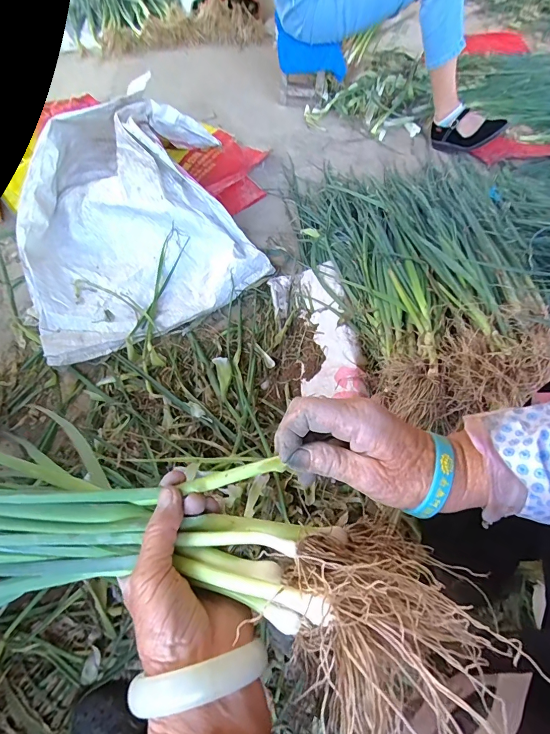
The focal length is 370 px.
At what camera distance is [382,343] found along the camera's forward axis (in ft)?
2.35

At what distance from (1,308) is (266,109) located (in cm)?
104.7

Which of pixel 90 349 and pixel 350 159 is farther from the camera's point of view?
pixel 350 159

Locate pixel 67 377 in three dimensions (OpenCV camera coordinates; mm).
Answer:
(-439, 23, 786)

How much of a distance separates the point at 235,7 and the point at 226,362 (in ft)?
5.08

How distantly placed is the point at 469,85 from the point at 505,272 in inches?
38.86

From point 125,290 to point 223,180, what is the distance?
45.1cm

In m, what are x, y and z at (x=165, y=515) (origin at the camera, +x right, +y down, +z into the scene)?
(-0.071, 0.097, 0.242)

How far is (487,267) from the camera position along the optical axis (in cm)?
69.4

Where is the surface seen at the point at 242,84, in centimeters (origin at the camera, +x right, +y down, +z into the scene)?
(-11.5, -99.6, 131.1)

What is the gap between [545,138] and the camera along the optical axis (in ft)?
3.92

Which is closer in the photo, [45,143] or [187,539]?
[187,539]

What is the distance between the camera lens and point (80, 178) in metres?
1.00

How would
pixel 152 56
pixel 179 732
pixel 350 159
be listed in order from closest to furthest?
pixel 179 732, pixel 350 159, pixel 152 56

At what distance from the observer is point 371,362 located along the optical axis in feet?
2.36

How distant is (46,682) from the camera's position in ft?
1.77

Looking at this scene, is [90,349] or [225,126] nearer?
[90,349]

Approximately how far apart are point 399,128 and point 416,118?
0.233 ft

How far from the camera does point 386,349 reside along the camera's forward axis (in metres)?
0.70

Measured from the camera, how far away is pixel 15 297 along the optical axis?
34.79 inches

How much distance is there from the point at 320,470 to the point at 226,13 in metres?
1.88

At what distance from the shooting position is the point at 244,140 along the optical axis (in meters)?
1.22

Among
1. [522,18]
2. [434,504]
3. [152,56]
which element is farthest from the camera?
[522,18]
